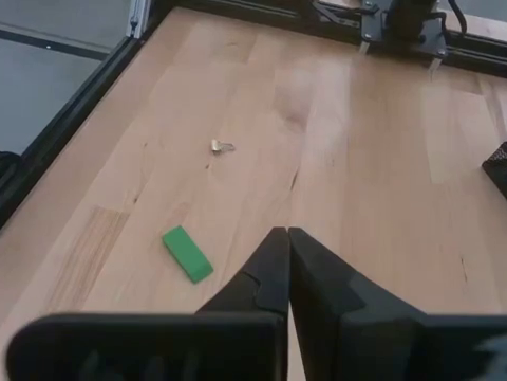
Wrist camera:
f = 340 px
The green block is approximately 21 mm in width.
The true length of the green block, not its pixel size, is 51 mm.
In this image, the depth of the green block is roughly 282 mm.
